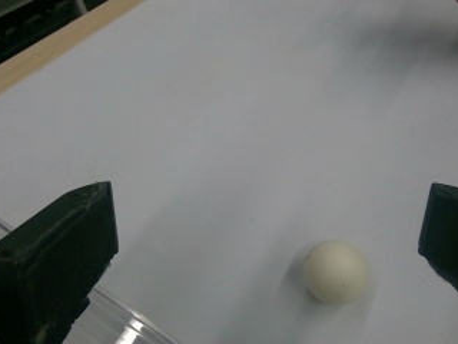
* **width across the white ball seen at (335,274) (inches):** 1.5
